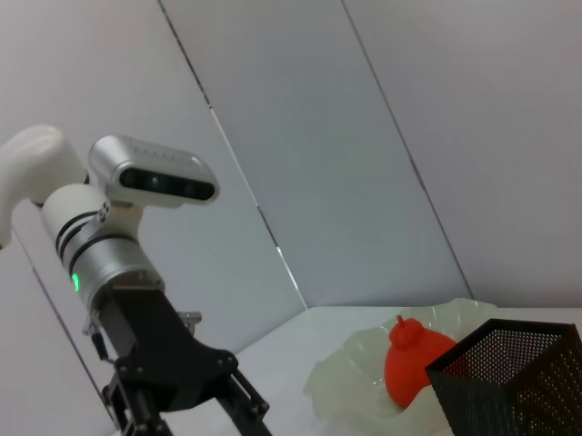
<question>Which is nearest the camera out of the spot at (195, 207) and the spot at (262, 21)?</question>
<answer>the spot at (262, 21)</answer>
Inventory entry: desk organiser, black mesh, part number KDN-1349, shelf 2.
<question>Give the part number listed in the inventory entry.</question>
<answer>The part number is KDN-1349.</answer>
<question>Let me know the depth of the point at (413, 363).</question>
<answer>53.5 centimeters</answer>
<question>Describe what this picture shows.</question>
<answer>A white and black robot arm with a camera mounted on it is beside a white surface holding a rounded red object on a pale green translucent dish and a black mesh container.</answer>
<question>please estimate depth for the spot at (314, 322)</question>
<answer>98.1 centimeters</answer>
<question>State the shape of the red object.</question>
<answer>Rounded, with a narrow knobbed top</answer>
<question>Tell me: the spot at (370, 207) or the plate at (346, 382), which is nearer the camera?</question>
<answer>the plate at (346, 382)</answer>
